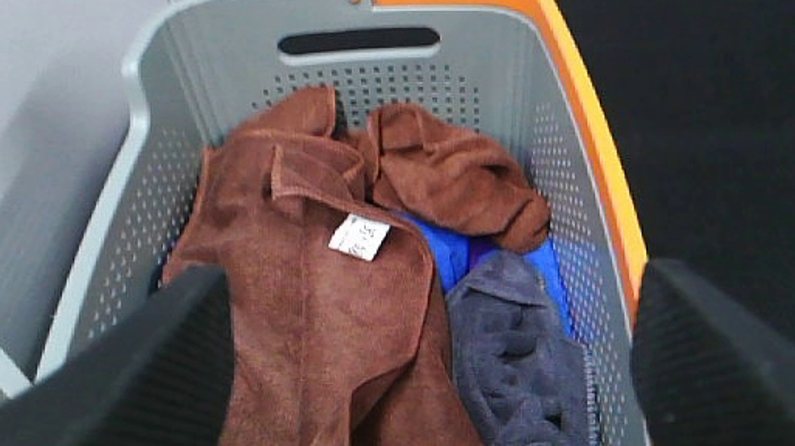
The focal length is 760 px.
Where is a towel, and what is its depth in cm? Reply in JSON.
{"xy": [323, 322], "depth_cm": 41.2}
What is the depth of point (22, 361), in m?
0.58
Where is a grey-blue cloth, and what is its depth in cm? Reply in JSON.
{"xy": [535, 384], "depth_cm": 41.2}
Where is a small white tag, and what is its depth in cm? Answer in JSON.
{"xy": [358, 234], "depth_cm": 45.5}
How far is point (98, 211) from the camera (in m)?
0.42
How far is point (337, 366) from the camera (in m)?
0.38
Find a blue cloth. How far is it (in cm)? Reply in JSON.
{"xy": [456, 248], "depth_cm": 51.3}
